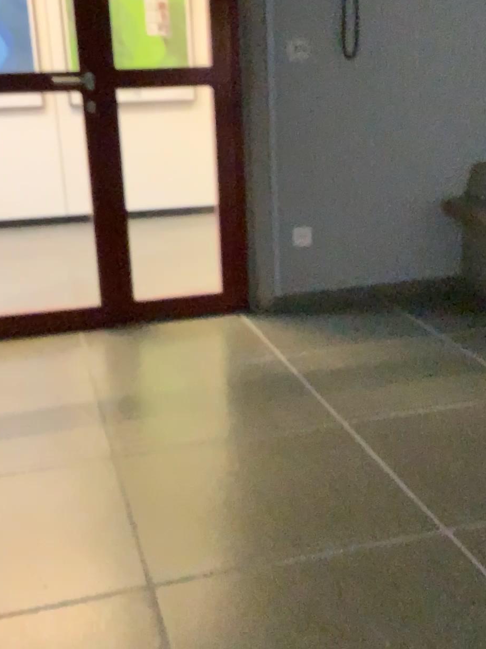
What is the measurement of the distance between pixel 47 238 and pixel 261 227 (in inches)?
37.6

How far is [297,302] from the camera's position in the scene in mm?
3961

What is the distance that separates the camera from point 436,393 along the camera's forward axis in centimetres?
289

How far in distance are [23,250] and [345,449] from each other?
6.25 feet

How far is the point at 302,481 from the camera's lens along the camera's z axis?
91.5 inches

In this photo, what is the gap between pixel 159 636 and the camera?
1724mm

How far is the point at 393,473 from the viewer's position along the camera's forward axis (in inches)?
92.5

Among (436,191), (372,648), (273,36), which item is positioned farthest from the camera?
(436,191)

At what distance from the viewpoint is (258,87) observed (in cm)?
370

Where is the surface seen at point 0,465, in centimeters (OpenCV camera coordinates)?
(-70, 41, 249)

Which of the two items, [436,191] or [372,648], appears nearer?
[372,648]

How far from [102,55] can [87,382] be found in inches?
55.1

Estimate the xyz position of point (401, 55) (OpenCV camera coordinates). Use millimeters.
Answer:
(710, -1206, 3798)

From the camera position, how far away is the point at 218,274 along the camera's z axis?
397cm

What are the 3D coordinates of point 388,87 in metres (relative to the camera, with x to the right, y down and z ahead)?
(0.66, -1.07, 3.83)

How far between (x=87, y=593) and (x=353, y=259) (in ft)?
8.12

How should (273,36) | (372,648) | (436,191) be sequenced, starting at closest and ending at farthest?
(372,648) < (273,36) < (436,191)

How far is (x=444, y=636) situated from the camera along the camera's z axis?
1695mm

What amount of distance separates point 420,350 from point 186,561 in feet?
5.39

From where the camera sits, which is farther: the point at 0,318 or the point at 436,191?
the point at 436,191

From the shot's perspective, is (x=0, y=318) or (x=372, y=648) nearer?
(x=372, y=648)

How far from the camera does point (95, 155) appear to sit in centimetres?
363

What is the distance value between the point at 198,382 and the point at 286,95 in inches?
56.3
